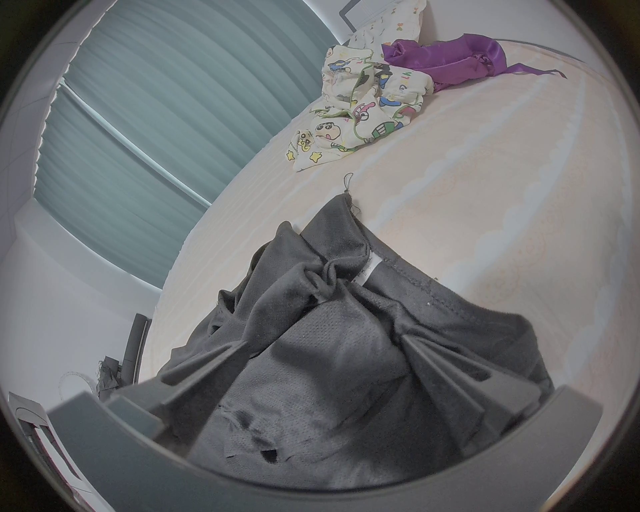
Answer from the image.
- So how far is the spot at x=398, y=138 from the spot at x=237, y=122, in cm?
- 149.4 cm
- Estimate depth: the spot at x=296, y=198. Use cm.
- 24.5 cm
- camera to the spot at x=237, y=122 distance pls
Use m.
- 1.082 m
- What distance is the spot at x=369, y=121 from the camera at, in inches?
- 6.9 in
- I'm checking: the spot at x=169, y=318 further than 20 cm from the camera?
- yes
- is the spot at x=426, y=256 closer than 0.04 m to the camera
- no
